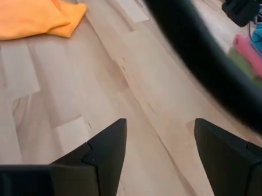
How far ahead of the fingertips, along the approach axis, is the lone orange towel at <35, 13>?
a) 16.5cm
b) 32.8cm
b
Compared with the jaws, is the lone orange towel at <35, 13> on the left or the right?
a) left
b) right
a
